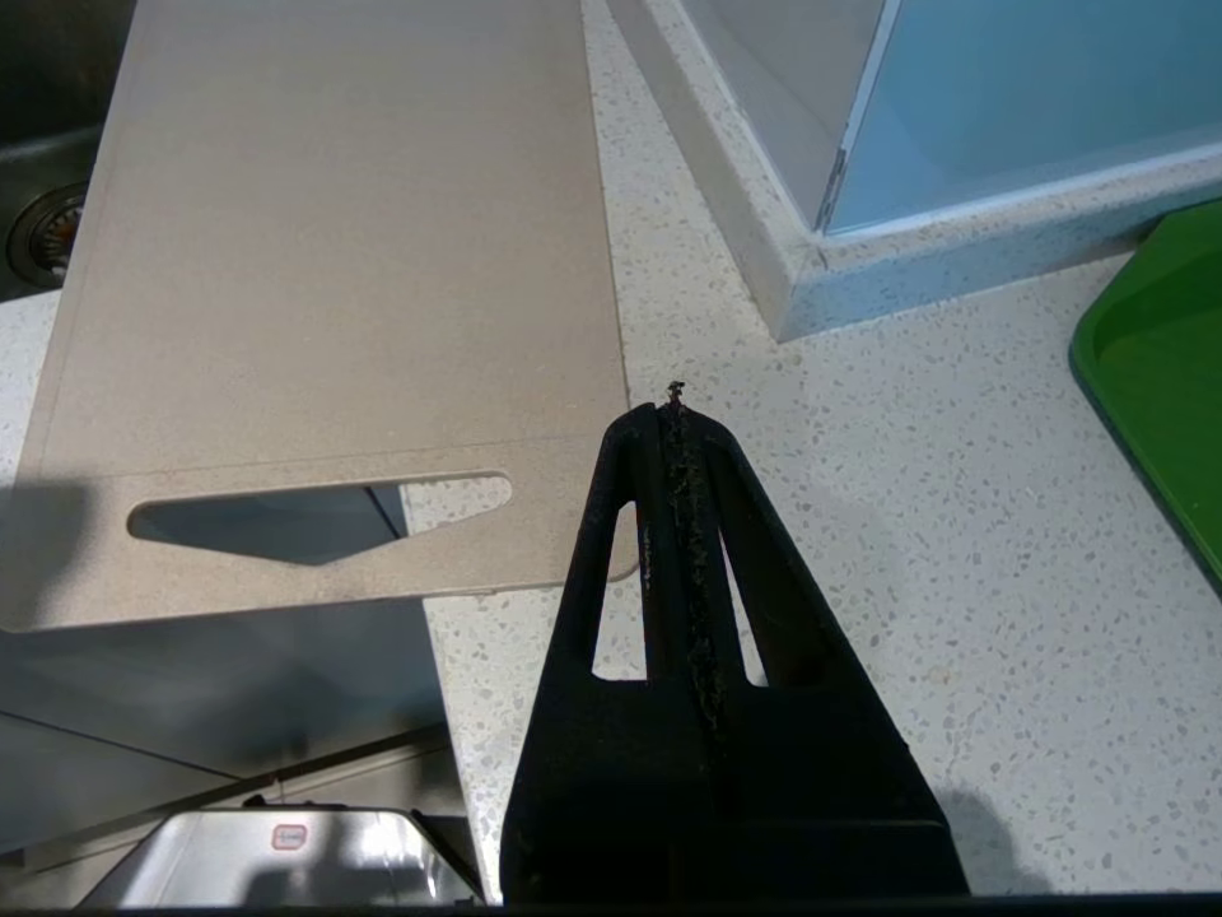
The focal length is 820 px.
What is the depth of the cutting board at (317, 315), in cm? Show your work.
Real size ~ 24.8 cm
Edge pixels: (59, 315), (615, 315)
Size in the image = 615 - 59 = 556 px
Depth = focal length * real size / size in the image = 820 * 24.8 / 556 = 36.6 cm
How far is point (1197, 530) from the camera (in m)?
0.292
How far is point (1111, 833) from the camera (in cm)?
25.6
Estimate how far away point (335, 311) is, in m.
0.360
